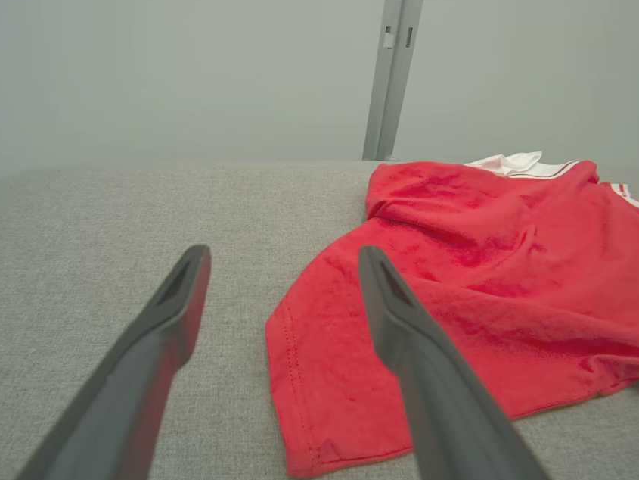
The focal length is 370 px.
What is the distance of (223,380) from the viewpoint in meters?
0.198

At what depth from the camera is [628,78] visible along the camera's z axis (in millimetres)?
813

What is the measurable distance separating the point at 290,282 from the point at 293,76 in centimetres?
52.5

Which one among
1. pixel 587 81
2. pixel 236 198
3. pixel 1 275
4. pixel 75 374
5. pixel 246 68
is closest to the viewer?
pixel 75 374

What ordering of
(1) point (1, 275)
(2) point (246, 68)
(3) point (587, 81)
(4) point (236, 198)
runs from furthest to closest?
(3) point (587, 81)
(2) point (246, 68)
(4) point (236, 198)
(1) point (1, 275)

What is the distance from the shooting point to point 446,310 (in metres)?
0.230

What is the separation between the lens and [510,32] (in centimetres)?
70.8

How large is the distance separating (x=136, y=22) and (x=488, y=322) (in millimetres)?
655

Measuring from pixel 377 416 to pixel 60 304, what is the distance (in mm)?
208

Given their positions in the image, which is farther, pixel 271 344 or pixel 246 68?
pixel 246 68

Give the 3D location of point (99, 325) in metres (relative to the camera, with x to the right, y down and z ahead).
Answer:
(-0.137, 0.054, 0.216)

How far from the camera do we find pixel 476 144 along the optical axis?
2.747 ft

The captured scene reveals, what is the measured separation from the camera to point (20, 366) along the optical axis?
0.619 ft

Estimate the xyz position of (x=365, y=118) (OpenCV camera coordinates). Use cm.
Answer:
(9.0, -24.0, 75.0)

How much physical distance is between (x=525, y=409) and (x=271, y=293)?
15.5cm

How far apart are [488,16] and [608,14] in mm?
240

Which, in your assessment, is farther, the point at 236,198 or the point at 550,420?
the point at 236,198

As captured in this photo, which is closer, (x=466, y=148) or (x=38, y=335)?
(x=38, y=335)

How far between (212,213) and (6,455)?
0.218m

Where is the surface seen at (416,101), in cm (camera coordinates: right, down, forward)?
(18.8, -27.3, 75.3)

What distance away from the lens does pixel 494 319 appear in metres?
0.230

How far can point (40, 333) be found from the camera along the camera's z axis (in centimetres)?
20.7

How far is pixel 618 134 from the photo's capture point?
2.938 ft
